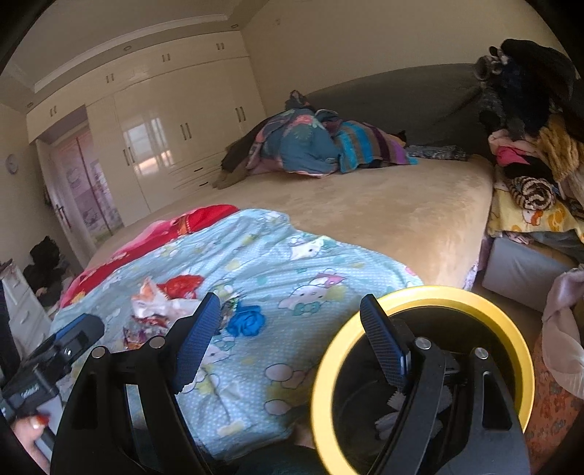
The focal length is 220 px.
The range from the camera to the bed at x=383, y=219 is 0.556 metres.
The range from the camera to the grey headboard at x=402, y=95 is 1.159 metres.
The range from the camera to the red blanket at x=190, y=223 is 0.804 metres.
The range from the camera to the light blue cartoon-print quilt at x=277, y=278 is 0.410 metres.
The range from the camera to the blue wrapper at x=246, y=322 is 0.319 metres.
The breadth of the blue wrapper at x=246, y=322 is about 0.048 metres.
